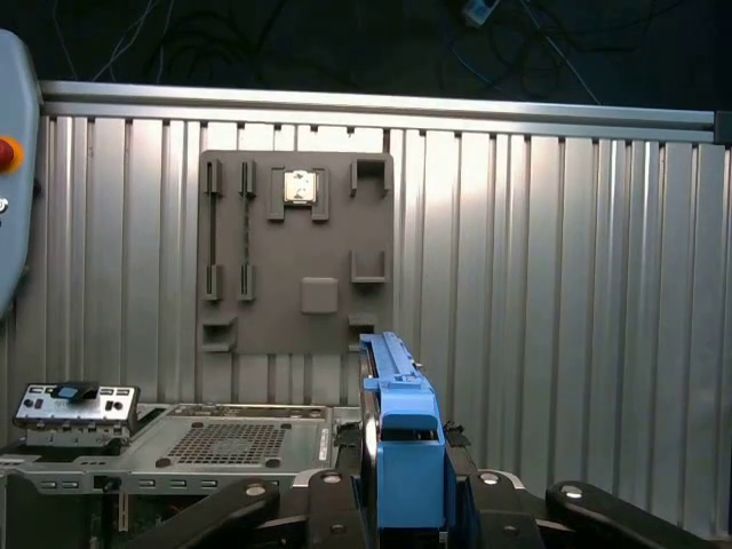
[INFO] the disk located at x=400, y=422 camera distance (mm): 132
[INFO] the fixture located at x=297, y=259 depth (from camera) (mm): 489
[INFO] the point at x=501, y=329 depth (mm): 509
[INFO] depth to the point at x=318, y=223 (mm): 489
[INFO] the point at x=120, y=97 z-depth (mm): 482
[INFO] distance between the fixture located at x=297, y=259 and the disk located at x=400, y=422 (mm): 372
